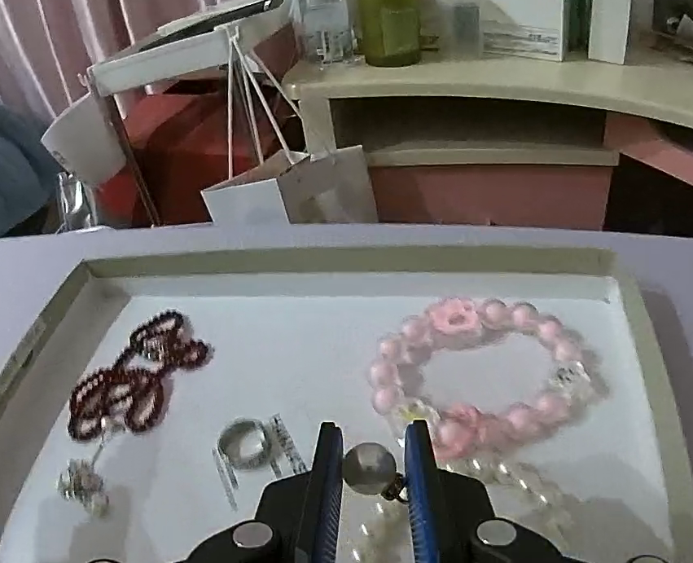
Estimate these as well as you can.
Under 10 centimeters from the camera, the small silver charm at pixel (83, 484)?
No.
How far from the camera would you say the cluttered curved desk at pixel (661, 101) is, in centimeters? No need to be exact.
44 centimeters.
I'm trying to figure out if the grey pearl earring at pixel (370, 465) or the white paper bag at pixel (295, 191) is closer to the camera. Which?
The grey pearl earring.
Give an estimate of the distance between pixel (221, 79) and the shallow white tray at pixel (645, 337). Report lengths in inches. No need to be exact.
30 inches.
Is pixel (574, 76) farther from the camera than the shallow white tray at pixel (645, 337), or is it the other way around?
Pixel (574, 76).
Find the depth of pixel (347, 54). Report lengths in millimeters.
581 millimeters.
